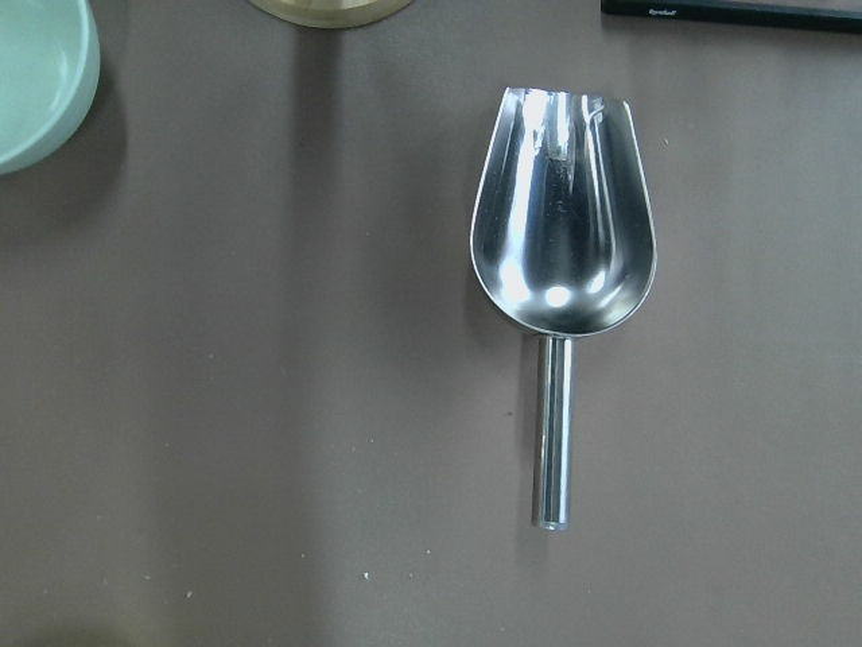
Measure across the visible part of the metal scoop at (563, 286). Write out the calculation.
Real span ≈ 23.2 cm
Edges: (563, 92), (563, 527)
Apparent span = 527 - 92 = 435 px
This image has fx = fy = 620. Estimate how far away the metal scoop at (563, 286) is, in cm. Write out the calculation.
Distance = focal length × real span / apparent span = 620 × 23.2 / 435 = 33.1 cm
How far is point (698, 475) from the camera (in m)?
0.359
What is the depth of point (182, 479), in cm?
34.3
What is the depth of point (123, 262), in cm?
34.3
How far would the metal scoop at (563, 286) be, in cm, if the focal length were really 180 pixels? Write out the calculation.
Distance = focal length × real span / apparent span = 180 × 23.2 / 435 = 9.6 cm
